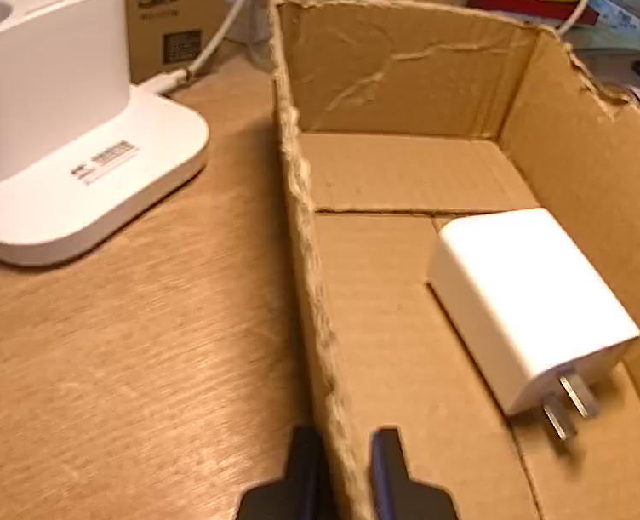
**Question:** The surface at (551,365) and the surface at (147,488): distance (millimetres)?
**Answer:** Around 109 mm.

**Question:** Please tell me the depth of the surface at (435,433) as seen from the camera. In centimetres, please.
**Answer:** Around 13.6 cm.

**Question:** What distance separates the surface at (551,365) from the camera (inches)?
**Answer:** Around 4.9 in.

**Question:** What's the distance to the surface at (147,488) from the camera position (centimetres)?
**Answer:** Around 11.6 cm.

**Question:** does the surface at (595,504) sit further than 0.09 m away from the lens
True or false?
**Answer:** True.

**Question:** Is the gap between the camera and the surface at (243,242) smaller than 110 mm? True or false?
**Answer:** False.

